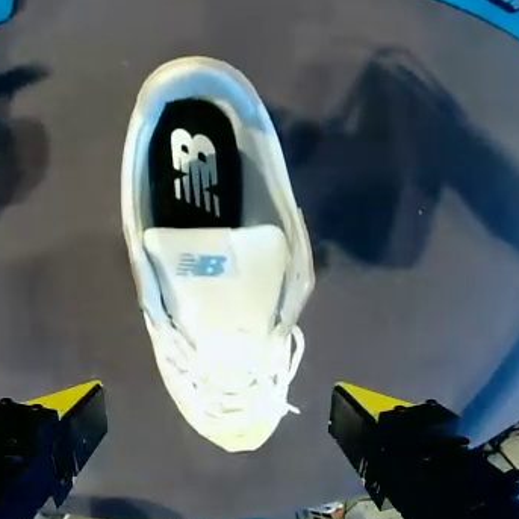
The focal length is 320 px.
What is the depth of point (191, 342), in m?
0.163
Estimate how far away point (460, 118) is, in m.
0.225
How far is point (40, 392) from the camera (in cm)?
28.3
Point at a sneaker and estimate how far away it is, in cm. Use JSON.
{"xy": [214, 294], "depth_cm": 15.2}
